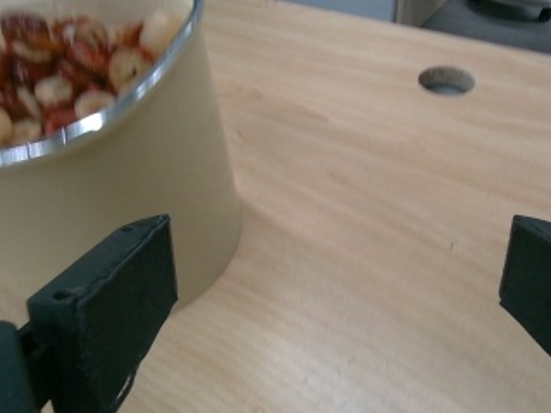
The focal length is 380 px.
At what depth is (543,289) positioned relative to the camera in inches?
3.03

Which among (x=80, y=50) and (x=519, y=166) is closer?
(x=80, y=50)

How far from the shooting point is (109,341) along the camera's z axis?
0.069m

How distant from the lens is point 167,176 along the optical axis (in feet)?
0.542

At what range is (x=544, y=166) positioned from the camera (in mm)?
250

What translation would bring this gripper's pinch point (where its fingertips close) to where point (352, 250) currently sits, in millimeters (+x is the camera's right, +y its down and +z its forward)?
(29, 21, 116)

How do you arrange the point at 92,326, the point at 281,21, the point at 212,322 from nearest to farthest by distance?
the point at 92,326
the point at 212,322
the point at 281,21

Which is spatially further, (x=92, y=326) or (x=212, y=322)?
(x=212, y=322)

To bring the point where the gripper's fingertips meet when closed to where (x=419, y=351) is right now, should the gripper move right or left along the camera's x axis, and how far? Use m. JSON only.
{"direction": "right", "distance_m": 0.055}

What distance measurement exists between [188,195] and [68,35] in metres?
0.101

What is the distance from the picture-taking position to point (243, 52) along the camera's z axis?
409 mm

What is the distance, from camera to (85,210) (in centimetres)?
14.7

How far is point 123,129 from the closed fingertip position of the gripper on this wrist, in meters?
0.083

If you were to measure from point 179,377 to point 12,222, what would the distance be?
0.350ft

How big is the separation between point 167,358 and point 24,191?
0.113 m

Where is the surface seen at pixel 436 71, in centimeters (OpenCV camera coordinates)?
(15.3, -12.9, 34.3)

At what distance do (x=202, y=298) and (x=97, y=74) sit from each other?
12.7 centimetres

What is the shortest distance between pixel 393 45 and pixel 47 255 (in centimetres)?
36.4

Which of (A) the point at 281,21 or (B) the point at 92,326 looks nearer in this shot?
(B) the point at 92,326

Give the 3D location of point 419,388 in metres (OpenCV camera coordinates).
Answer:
(0.069, 0.087, 0.173)

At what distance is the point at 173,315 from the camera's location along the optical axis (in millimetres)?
216

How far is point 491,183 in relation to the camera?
24.7 centimetres

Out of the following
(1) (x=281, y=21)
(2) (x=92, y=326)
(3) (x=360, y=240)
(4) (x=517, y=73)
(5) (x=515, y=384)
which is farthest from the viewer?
(1) (x=281, y=21)

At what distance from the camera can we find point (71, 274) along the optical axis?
6.9 cm

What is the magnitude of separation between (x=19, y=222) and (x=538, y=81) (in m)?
0.386

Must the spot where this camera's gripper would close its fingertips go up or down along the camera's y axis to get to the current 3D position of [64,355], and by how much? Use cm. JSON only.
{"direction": "down", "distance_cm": 1.7}

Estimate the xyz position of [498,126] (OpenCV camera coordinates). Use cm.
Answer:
(17.8, -6.4, 28.3)
